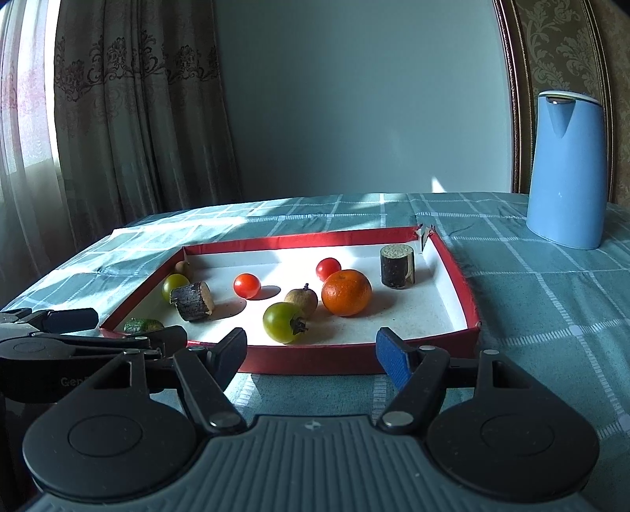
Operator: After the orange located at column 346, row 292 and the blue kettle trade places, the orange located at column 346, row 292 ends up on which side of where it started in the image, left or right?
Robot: right
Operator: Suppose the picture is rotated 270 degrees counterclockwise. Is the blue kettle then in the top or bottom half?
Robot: bottom
